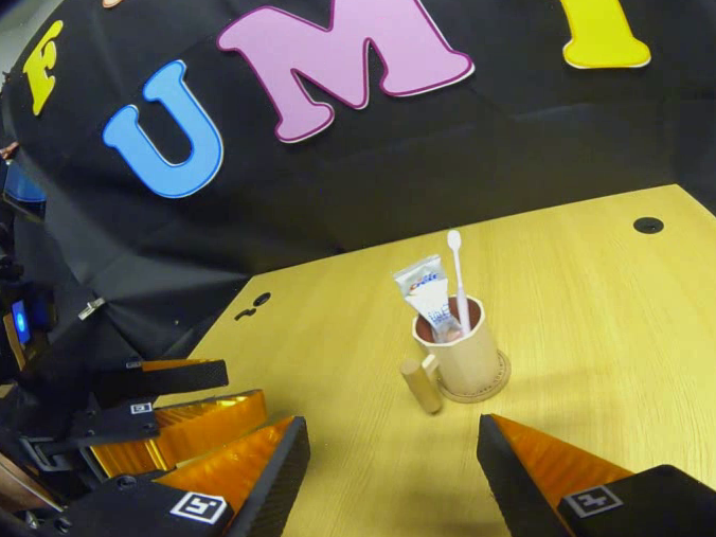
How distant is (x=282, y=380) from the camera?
515 mm

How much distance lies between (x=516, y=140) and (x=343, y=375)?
0.523 m

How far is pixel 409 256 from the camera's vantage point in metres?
0.673

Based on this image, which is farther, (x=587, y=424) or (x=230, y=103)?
(x=230, y=103)

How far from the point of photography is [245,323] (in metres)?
0.730

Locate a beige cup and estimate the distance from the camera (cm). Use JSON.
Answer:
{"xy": [466, 356], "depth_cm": 31.0}

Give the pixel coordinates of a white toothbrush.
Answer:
[455, 265]

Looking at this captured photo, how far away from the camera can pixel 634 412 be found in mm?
217

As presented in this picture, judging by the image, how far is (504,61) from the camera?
404mm

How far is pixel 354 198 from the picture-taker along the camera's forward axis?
2.209 ft

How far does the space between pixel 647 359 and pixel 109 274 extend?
1319 millimetres

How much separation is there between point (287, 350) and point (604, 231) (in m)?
0.599

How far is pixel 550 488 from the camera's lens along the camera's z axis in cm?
6.9

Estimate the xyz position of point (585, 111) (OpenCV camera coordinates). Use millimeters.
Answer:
(378, -306, 423)

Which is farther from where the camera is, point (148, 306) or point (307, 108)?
point (148, 306)

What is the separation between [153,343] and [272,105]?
1014mm

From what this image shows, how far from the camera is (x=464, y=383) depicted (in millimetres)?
335

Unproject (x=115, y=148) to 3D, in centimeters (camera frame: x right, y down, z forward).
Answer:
(-58.4, -32.5, 61.5)

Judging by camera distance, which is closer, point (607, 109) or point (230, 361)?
point (607, 109)

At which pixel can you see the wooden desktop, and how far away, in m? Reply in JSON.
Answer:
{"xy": [650, 350], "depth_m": 0.259}

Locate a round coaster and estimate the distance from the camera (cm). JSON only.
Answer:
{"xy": [494, 387], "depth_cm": 33.7}
